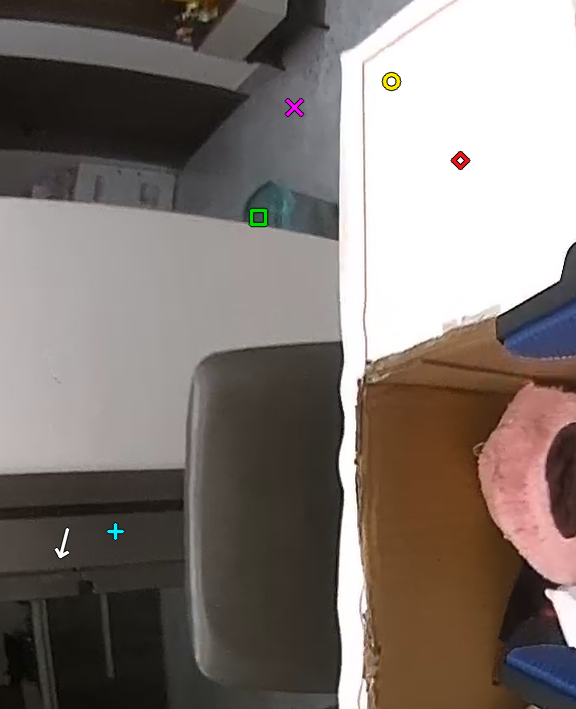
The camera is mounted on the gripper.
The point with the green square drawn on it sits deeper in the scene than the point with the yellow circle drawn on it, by 136 cm.
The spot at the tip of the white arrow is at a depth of 139 cm.
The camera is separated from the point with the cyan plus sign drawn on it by 142 cm.
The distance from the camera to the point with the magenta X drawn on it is 239 cm.
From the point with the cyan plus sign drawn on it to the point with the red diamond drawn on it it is 124 cm.
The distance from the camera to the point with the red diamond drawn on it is 48 cm.
